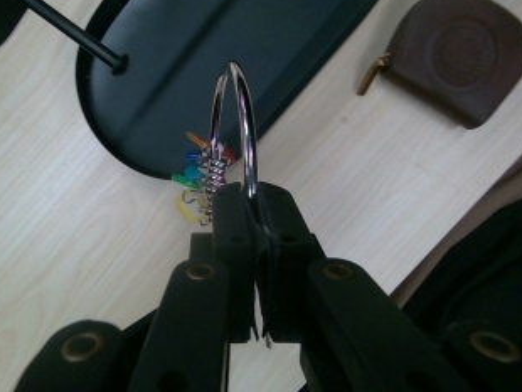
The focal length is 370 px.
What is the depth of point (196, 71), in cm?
30.0
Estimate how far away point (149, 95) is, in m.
0.30
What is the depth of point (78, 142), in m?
0.30
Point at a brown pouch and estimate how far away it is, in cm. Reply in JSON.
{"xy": [455, 58], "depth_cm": 29.1}
